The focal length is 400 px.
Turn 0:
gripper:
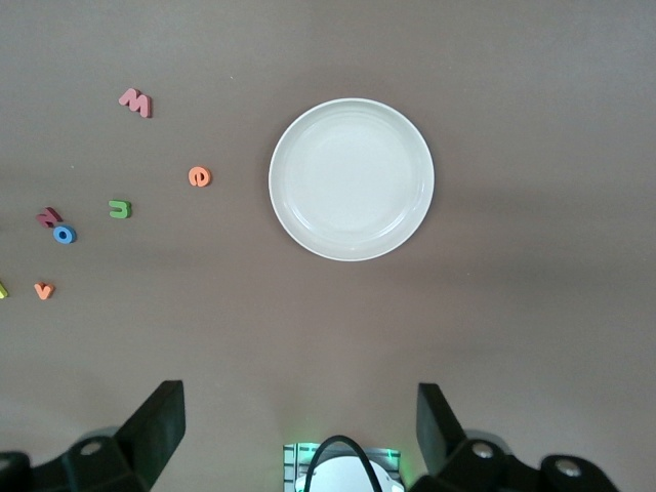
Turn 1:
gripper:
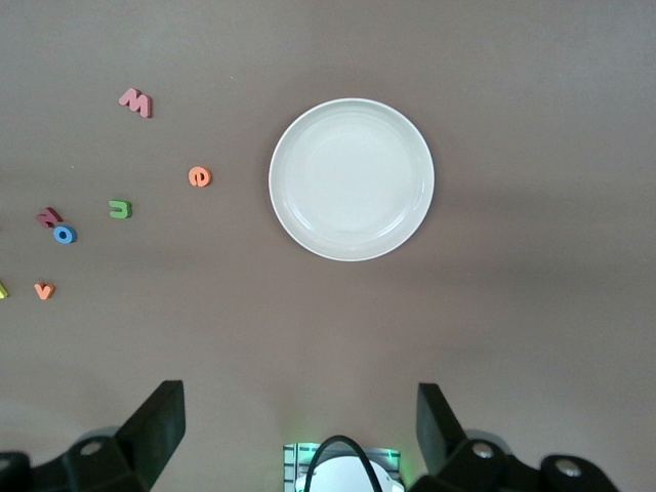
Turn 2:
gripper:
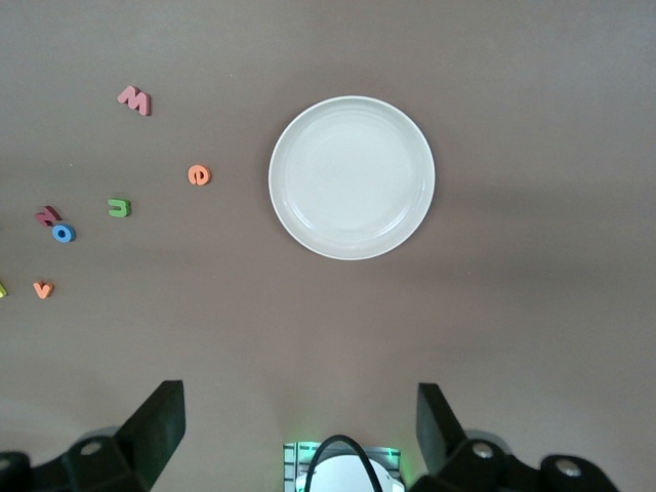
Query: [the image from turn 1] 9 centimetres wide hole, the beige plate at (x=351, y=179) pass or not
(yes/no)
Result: no
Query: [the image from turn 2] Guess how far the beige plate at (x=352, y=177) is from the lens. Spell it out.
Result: forty-nine centimetres
